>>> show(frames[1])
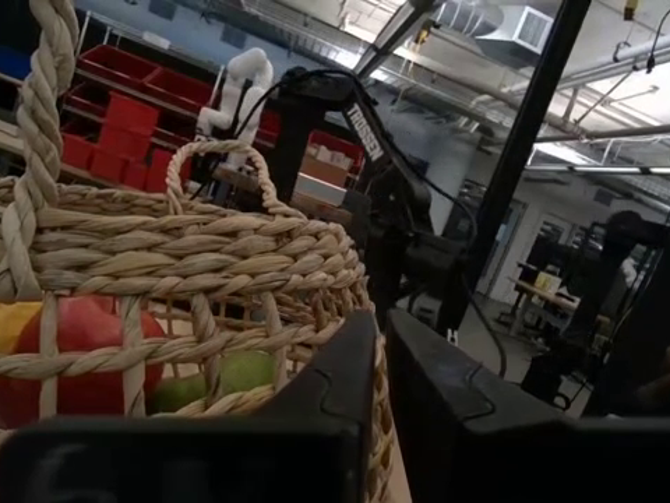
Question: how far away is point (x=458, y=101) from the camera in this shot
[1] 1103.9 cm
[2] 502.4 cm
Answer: [2] 502.4 cm

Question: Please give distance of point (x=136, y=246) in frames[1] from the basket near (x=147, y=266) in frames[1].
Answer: 0.9 cm.

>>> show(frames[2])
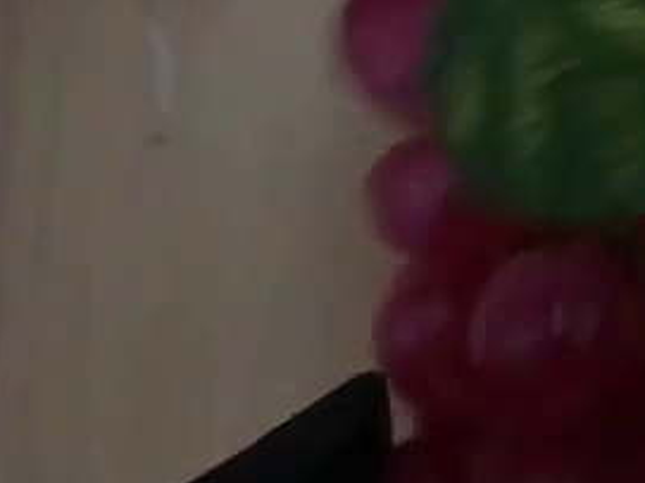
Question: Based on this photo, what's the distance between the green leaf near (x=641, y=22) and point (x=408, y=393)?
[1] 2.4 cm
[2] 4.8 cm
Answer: [2] 4.8 cm

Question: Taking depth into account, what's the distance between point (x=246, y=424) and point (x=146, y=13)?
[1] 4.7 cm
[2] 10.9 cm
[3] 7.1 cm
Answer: [3] 7.1 cm

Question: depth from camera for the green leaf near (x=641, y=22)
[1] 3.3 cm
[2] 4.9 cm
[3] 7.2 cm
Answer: [3] 7.2 cm

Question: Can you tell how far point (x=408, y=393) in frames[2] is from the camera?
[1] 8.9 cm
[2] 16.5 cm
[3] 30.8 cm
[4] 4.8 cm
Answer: [1] 8.9 cm

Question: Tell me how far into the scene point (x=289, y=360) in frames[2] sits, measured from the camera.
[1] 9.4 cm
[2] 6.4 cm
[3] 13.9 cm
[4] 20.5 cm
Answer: [3] 13.9 cm

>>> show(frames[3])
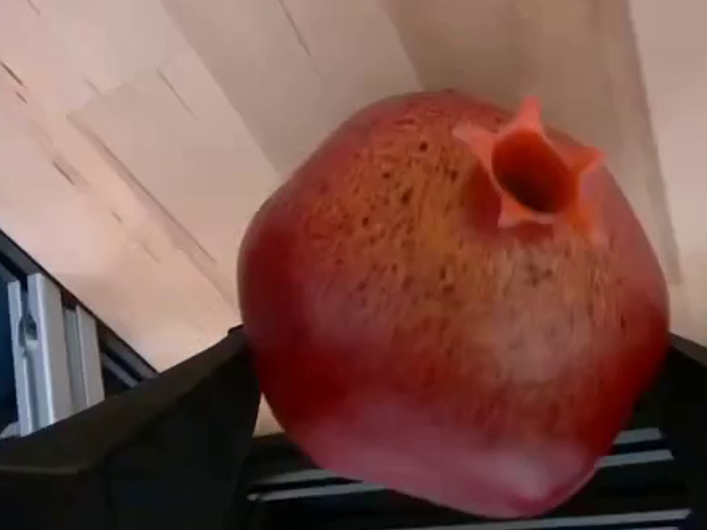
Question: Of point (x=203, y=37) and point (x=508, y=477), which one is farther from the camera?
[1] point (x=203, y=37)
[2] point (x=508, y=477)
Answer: [1] point (x=203, y=37)

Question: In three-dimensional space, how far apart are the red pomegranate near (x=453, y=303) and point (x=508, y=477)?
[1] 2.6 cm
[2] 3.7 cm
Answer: [1] 2.6 cm

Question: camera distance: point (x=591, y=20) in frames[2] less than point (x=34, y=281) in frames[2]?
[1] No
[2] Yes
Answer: [2] Yes

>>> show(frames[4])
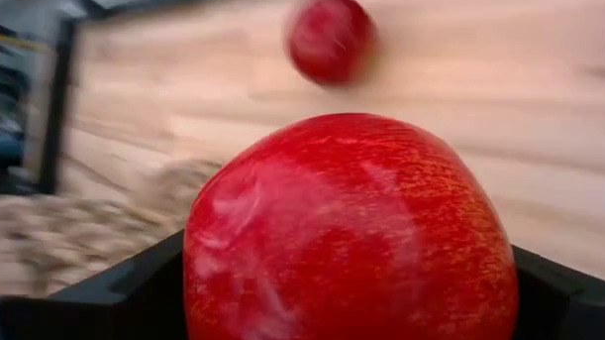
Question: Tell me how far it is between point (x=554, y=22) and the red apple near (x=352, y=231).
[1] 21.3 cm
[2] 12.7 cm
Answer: [1] 21.3 cm

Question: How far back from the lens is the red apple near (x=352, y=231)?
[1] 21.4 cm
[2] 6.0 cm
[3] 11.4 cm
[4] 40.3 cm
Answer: [2] 6.0 cm

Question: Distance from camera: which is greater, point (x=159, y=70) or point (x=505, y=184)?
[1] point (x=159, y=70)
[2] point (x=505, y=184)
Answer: [1] point (x=159, y=70)

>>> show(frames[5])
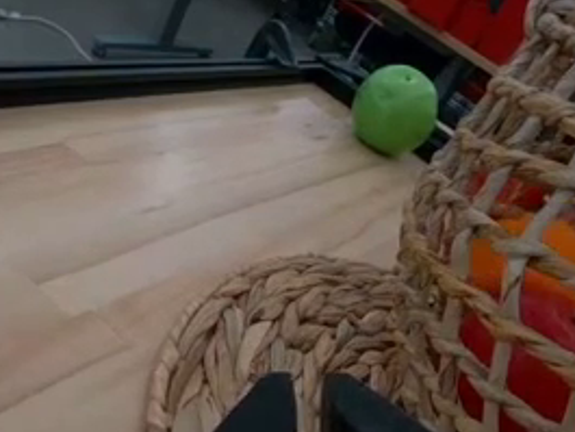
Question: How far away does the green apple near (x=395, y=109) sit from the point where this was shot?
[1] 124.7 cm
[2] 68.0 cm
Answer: [2] 68.0 cm

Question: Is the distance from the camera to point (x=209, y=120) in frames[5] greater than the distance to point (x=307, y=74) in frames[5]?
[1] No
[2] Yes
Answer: [1] No

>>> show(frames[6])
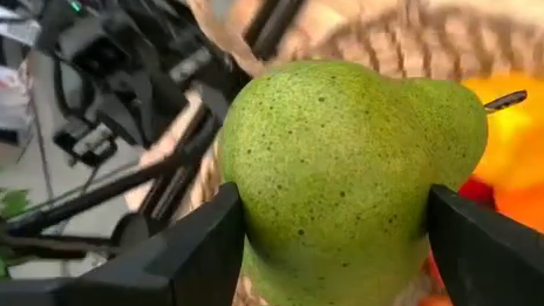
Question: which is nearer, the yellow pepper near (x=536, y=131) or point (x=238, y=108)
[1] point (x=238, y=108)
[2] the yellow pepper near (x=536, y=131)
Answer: [1] point (x=238, y=108)

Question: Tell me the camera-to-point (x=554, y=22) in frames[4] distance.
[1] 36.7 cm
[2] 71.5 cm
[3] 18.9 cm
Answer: [3] 18.9 cm

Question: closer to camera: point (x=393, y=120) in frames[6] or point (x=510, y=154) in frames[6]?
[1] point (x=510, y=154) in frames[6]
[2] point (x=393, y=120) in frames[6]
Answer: [2] point (x=393, y=120) in frames[6]

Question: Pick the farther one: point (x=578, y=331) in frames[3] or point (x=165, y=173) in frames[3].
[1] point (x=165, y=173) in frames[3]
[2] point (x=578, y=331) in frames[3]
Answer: [1] point (x=165, y=173) in frames[3]

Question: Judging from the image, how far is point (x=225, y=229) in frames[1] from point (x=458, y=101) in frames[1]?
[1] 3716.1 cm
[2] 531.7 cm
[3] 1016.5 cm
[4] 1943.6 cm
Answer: [2] 531.7 cm

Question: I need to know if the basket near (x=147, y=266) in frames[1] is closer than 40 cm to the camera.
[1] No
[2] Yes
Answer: [2] Yes

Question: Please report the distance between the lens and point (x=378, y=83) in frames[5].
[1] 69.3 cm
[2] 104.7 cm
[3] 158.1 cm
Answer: [1] 69.3 cm

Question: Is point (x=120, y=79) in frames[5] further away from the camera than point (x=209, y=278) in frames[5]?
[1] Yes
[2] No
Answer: [1] Yes

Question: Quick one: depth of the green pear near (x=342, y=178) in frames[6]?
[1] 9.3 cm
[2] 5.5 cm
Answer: [1] 9.3 cm

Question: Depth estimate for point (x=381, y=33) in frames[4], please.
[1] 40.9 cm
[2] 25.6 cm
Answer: [2] 25.6 cm

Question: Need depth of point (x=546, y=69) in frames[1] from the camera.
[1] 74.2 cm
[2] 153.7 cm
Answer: [1] 74.2 cm

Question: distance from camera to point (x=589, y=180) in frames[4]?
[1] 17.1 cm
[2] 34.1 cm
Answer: [1] 17.1 cm

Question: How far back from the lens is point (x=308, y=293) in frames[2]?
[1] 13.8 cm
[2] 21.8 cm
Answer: [1] 13.8 cm

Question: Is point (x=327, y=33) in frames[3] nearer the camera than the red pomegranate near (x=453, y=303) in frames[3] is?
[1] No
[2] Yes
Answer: [1] No

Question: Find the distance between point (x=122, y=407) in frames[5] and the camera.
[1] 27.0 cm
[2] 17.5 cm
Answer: [1] 27.0 cm

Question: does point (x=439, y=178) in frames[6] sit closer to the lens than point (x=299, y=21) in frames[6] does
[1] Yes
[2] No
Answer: [1] Yes

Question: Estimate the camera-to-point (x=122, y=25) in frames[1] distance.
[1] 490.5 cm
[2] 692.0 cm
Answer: [1] 490.5 cm

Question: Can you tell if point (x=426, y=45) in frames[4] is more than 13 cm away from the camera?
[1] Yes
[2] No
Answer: [1] Yes

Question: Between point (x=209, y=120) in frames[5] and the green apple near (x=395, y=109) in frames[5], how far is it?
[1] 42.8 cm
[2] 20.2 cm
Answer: [2] 20.2 cm

